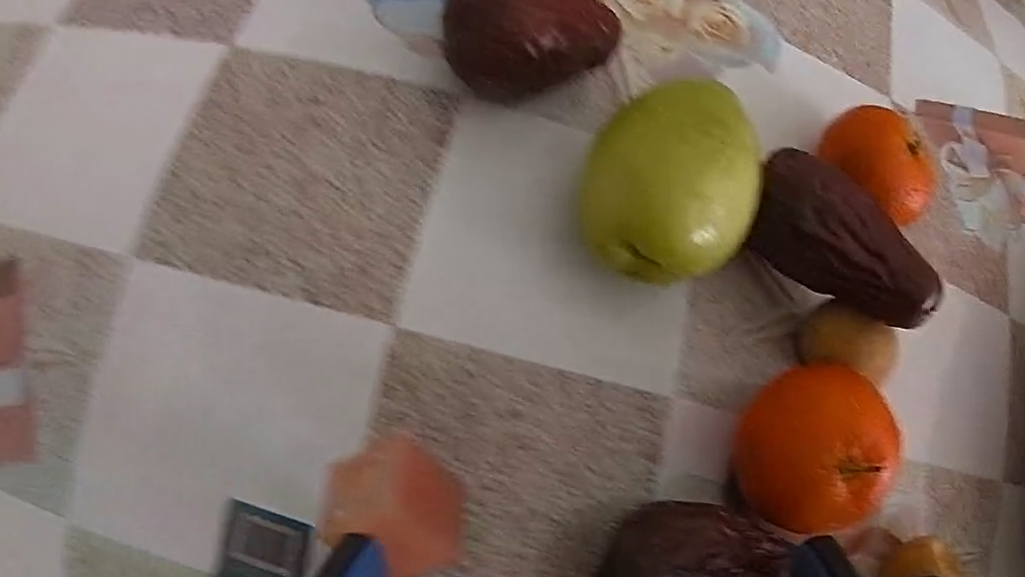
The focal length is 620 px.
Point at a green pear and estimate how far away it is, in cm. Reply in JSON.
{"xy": [672, 172], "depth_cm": 11.5}
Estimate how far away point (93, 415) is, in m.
0.105
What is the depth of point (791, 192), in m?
0.132
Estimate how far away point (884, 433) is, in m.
0.124
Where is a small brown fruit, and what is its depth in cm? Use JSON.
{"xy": [520, 30], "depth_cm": 11.9}
